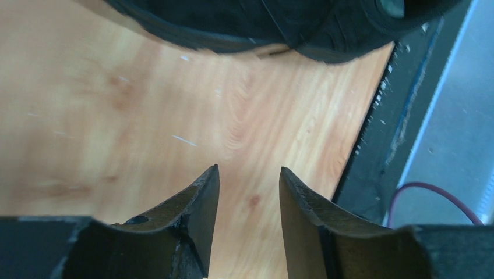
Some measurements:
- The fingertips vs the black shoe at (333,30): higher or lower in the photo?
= lower
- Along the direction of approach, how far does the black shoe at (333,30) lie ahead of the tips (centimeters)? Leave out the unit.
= 10.1
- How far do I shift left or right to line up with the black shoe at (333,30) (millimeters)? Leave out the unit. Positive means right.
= 62
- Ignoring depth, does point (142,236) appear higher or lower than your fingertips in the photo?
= lower
